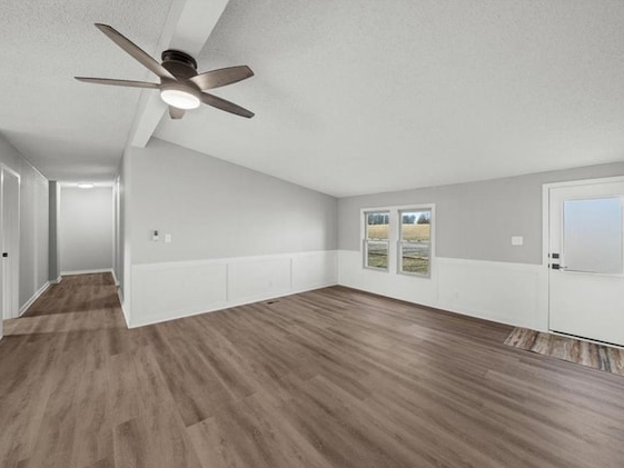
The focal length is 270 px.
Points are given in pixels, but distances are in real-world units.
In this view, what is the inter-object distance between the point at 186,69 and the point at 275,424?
272 centimetres

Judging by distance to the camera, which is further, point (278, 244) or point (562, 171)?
point (278, 244)

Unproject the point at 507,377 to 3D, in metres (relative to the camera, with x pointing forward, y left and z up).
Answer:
(2.52, -1.92, -1.40)

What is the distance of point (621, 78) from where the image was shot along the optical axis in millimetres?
1900

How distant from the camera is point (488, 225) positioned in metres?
4.25

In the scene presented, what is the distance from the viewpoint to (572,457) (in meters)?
1.61

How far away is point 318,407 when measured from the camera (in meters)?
2.16

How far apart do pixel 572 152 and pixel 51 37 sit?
17.0ft

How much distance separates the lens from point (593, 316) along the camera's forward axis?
329 cm

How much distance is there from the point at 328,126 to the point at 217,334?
10.3 feet

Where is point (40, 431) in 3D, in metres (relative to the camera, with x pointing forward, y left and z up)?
(1.98, 1.90, -1.39)

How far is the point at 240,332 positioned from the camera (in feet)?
12.5

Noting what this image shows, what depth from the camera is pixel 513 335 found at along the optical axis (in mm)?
3547

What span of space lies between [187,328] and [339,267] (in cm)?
400

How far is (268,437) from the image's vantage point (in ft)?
6.12

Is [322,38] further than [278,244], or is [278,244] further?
[278,244]

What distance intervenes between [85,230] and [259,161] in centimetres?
760

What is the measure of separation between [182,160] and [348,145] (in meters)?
2.75

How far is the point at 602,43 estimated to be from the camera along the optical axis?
1.66m

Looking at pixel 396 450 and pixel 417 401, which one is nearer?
pixel 396 450

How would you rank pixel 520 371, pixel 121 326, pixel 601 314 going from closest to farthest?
pixel 520 371, pixel 601 314, pixel 121 326

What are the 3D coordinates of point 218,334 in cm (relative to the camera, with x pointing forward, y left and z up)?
(377, 128, -139)

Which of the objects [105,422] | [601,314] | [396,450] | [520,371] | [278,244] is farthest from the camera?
[278,244]
